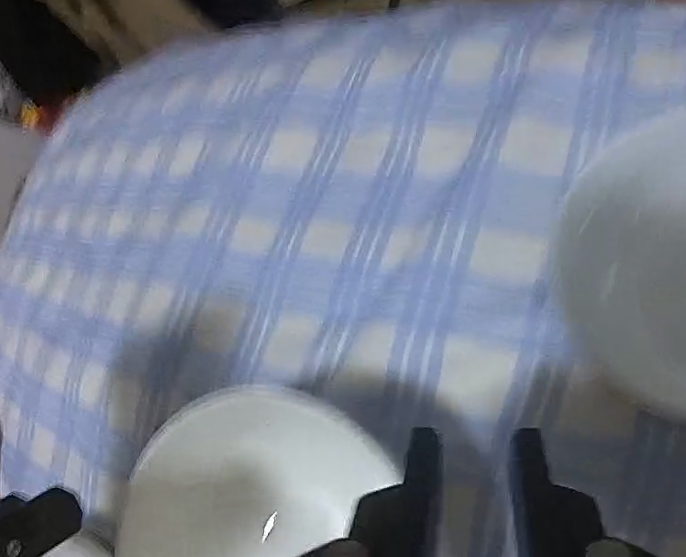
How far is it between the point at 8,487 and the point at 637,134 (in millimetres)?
465

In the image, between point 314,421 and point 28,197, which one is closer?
point 314,421

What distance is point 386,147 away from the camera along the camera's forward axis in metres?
0.291

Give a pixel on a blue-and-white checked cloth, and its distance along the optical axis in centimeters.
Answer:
(382, 205), 27.6 centimeters

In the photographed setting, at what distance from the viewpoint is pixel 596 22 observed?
25.7cm

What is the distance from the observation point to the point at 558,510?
8.2 cm

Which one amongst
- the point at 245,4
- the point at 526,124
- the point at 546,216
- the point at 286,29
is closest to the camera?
the point at 546,216

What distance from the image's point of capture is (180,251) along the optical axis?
1.095ft

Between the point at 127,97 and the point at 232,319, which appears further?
the point at 127,97

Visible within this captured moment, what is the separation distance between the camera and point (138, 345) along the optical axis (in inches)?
12.65

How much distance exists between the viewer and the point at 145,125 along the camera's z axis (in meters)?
0.437

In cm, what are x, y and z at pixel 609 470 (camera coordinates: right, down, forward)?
(9.0, 6.7, 17.3)

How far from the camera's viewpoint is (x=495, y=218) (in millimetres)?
236

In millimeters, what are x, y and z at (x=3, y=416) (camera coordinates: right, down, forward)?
(-290, 106, 400)

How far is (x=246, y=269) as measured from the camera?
12.01 inches

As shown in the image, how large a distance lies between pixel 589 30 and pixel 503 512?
238 mm

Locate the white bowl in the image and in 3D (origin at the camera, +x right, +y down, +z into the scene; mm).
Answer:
(256, 518), at (-34, 83, 186)

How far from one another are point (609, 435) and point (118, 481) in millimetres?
263

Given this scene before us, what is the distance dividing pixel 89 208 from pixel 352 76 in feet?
0.824
